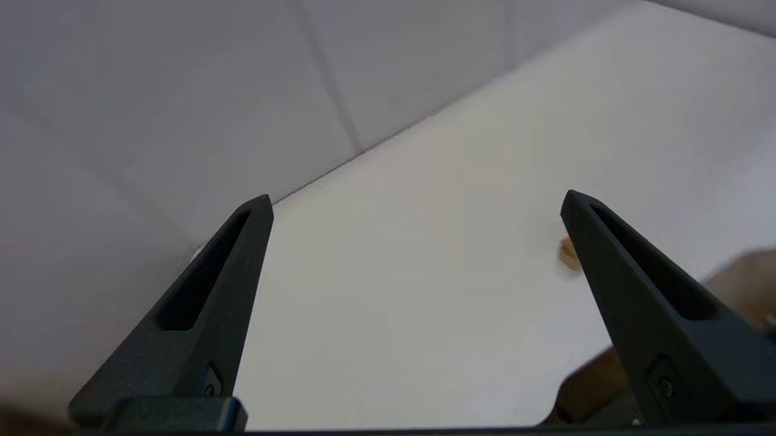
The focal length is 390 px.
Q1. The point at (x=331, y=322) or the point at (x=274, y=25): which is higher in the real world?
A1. the point at (x=274, y=25)

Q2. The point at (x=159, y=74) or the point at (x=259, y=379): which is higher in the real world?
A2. the point at (x=159, y=74)

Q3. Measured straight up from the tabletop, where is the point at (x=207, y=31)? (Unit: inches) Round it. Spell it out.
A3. fourteen inches

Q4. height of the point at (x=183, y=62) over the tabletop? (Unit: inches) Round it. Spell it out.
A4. thirteen inches

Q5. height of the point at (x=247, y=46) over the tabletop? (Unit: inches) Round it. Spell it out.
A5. twelve inches

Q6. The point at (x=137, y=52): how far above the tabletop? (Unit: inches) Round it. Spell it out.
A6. fourteen inches

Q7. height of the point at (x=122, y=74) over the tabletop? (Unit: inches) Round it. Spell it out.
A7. fourteen inches

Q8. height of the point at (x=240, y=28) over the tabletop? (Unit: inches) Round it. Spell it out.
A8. thirteen inches

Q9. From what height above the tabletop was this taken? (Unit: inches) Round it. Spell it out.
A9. twenty-two inches

